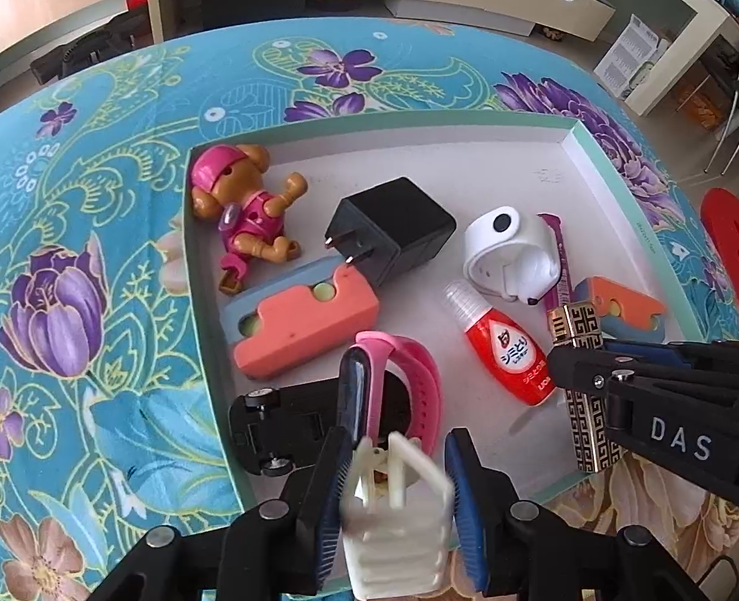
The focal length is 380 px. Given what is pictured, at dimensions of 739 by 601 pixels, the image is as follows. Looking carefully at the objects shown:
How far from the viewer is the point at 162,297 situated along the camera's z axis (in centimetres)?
18.4

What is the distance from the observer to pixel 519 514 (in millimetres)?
67

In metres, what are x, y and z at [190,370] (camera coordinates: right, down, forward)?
(-0.088, 0.032, 0.172)

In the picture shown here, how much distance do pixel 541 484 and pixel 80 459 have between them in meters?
0.242

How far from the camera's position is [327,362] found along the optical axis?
18.0 centimetres

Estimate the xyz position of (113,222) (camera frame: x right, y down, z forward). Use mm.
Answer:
(-161, -53, 198)

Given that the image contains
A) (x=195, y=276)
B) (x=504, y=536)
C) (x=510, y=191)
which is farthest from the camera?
(x=510, y=191)

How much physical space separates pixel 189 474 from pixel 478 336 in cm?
15.5

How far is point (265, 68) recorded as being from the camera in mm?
260

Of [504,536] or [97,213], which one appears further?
[97,213]

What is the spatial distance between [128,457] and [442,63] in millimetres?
373

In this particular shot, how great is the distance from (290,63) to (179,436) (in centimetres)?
28.0

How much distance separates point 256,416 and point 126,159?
0.667ft

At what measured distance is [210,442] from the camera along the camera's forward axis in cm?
15.9

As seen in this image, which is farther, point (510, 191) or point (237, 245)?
point (510, 191)

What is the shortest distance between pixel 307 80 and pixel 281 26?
103mm

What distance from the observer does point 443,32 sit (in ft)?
1.055

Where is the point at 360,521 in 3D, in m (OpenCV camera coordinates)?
(-0.003, 0.058, 0.089)

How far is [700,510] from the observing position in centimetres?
16.9

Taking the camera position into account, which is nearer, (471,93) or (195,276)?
(195,276)

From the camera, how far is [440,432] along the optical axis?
174 mm

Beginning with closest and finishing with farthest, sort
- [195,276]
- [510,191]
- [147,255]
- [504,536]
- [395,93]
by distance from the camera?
[504,536] → [195,276] → [147,255] → [510,191] → [395,93]

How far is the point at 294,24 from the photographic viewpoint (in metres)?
0.295
